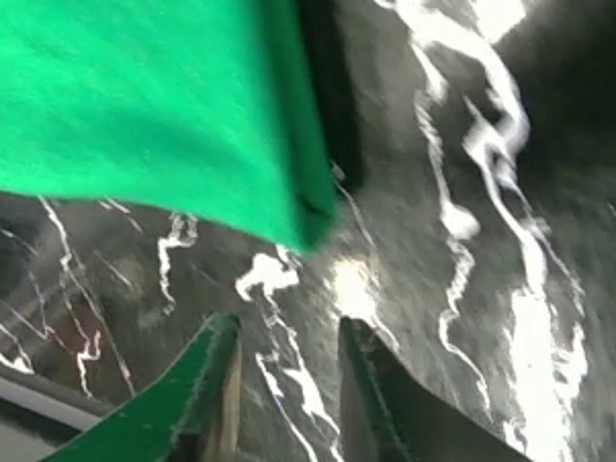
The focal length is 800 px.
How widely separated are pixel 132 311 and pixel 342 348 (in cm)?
12.7

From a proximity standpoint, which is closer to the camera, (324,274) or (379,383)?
(379,383)

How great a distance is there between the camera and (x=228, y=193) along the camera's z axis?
0.543 ft

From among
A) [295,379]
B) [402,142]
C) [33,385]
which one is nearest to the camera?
[402,142]

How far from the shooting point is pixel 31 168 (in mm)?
194

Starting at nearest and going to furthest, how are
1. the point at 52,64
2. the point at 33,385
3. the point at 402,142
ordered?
the point at 402,142 < the point at 52,64 < the point at 33,385

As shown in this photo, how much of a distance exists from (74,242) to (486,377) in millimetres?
129

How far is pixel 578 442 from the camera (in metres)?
0.170

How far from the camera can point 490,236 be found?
15.2 cm

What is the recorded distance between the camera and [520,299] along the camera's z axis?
15.7 centimetres

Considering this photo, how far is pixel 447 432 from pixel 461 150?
6.7 centimetres

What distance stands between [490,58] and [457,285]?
0.051 m

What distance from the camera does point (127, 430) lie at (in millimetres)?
91

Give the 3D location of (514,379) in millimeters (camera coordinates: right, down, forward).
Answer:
(43, 31, 169)

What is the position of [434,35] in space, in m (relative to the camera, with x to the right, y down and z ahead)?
(0.021, -0.033, 0.135)

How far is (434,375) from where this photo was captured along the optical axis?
183mm

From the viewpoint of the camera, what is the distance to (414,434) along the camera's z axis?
0.090m

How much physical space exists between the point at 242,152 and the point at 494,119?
0.048m

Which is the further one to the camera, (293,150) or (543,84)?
(293,150)

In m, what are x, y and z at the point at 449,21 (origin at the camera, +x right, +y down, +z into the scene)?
(0.023, -0.035, 0.132)

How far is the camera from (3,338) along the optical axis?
0.308 metres

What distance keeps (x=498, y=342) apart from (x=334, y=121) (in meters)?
0.057

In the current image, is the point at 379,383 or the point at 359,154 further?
the point at 359,154
